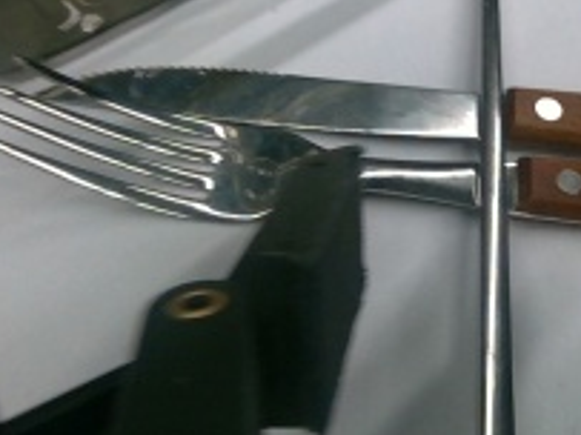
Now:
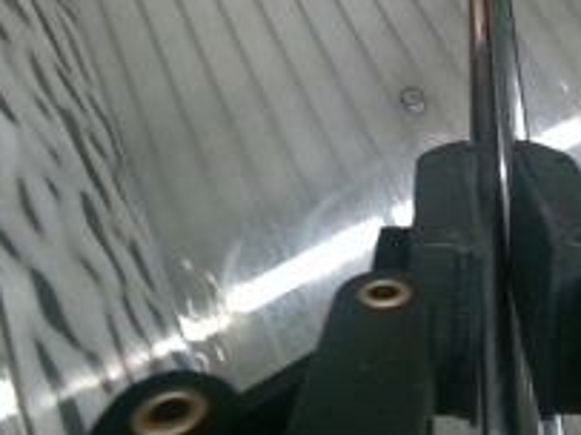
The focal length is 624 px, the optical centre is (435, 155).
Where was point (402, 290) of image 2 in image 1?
on the gripper
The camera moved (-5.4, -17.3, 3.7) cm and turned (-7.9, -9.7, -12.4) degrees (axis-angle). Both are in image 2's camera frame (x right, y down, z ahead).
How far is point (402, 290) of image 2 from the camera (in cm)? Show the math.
Same point in image 1: it moves with the camera, so can't triangulate
Depth by eye ~ 6.8 cm
